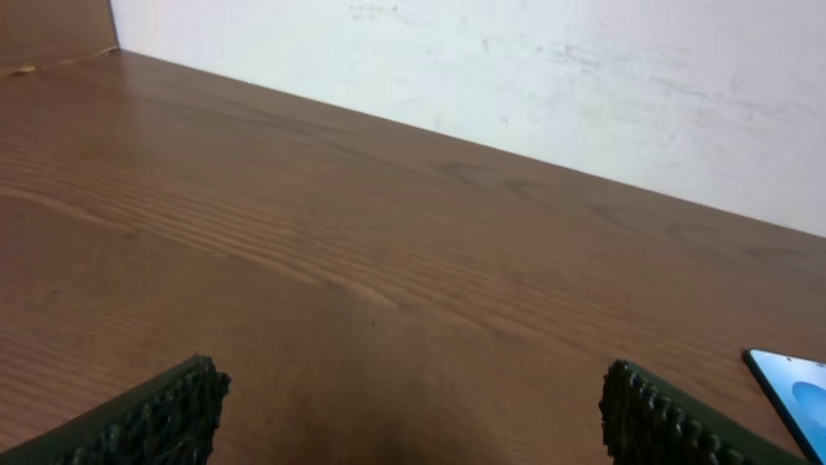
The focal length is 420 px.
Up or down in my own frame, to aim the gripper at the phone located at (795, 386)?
down
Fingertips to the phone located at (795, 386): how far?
38.9 cm
